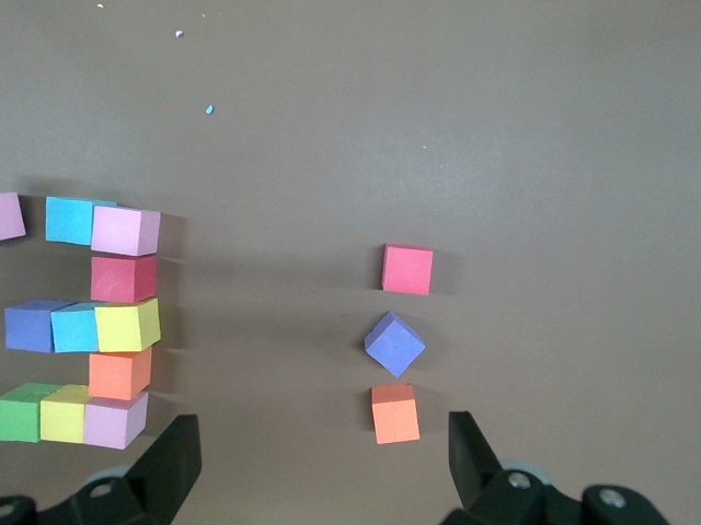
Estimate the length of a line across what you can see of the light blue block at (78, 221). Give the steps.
Real size: about 5.9 cm
Edges: (77, 244), (81, 199)
Apparent size = sqrt((81 - 77)^2 + (244 - 199)^2) = 45 px
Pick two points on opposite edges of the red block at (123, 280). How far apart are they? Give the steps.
Real size: about 6.2 cm
Edges: (123, 256), (123, 302)
Apparent size = 302 - 256 = 46 px
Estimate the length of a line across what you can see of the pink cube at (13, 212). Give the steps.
Real size: about 6.2 cm
Edges: (13, 193), (13, 237)
Apparent size = 237 - 193 = 44 px
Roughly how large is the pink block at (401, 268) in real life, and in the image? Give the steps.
Real size: about 6.3 cm
Edges: (383, 267), (431, 271)
Apparent size = sqrt((431 - 383)^2 + (271 - 267)^2) = 48 px
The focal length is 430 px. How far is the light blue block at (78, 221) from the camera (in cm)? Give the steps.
Distance = focal length * real size / apparent size = 430 * 5.9 / 45 = 56.4 cm
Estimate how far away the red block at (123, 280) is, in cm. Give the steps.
Distance = focal length * real size / apparent size = 430 * 6.2 / 46 = 58.0 cm
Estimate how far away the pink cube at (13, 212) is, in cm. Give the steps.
Distance = focal length * real size / apparent size = 430 * 6.2 / 44 = 60.6 cm
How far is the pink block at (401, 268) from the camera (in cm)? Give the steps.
Distance = focal length * real size / apparent size = 430 * 6.3 / 48 = 56.4 cm
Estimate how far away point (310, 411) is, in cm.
64.5
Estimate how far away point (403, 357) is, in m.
0.57
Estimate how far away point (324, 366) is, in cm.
63.5
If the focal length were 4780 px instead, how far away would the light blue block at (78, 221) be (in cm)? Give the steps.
Distance = focal length * real size / apparent size = 4780 * 5.9 / 45 = 626.7 cm
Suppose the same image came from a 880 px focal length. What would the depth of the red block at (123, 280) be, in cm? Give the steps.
Distance = focal length * real size / apparent size = 880 * 6.2 / 46 = 118.6 cm
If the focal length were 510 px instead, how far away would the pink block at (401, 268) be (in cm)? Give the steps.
Distance = focal length * real size / apparent size = 510 * 6.3 / 48 = 66.9 cm
